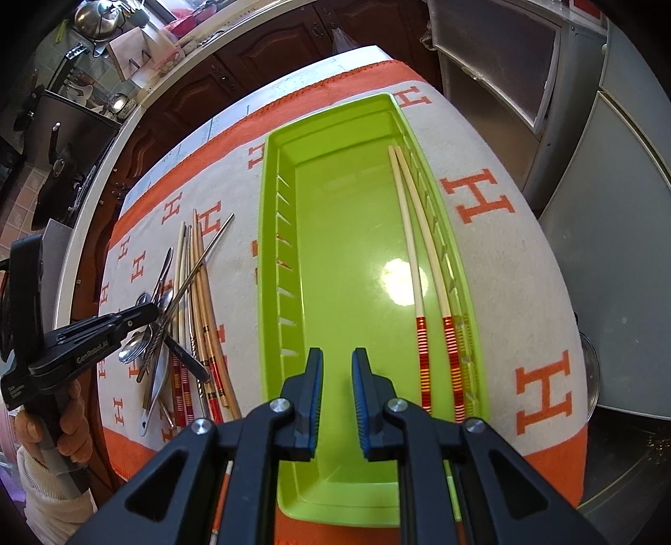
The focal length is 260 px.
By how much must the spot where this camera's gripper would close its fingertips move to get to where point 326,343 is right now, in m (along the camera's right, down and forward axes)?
(-0.008, 0.002, 0.048)

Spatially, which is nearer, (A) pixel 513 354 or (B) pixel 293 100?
(A) pixel 513 354

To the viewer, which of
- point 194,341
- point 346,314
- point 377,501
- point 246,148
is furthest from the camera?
point 246,148

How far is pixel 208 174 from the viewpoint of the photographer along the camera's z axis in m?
0.300

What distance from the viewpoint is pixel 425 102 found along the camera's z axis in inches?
8.17

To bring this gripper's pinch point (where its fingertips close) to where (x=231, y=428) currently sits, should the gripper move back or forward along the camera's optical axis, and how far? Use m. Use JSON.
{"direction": "back", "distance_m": 0.060}

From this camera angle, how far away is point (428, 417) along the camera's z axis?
0.236ft

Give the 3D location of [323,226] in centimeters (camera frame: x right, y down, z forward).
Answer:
(-1.0, -5.1, 20.4)

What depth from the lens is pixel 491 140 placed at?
0.626m

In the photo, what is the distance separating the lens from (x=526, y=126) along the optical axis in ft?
1.280

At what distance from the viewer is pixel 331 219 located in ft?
0.667

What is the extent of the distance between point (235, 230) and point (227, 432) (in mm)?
217

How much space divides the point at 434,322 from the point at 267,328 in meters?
0.104

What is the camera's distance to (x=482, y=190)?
0.166 m

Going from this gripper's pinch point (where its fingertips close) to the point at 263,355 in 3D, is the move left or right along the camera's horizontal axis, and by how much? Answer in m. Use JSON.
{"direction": "left", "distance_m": 0.043}

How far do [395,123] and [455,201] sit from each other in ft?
0.289

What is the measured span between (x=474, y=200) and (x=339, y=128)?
0.133 m

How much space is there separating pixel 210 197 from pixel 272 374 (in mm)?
247

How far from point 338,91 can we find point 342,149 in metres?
0.126

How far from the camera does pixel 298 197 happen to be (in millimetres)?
222

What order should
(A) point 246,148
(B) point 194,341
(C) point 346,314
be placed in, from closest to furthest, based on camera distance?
(C) point 346,314 → (B) point 194,341 → (A) point 246,148

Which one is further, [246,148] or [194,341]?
[246,148]

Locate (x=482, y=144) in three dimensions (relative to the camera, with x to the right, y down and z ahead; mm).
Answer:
(132, -132, 178)

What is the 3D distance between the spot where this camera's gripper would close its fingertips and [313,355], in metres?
0.022

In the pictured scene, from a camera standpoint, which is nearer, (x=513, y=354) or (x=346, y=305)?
(x=513, y=354)

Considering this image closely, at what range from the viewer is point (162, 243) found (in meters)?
0.300

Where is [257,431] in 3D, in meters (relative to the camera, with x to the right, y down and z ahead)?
(-0.023, 0.042, 0.064)
